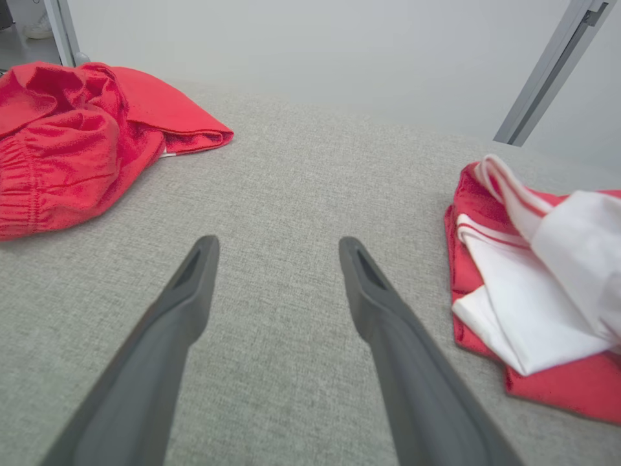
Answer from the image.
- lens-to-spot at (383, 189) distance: 24.6 cm.
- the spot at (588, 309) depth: 15.2 cm.
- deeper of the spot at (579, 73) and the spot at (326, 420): The spot at (579, 73).
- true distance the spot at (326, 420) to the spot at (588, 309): 13.2 cm.
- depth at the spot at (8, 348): 13.1 cm.
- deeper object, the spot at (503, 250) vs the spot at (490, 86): The spot at (490, 86).
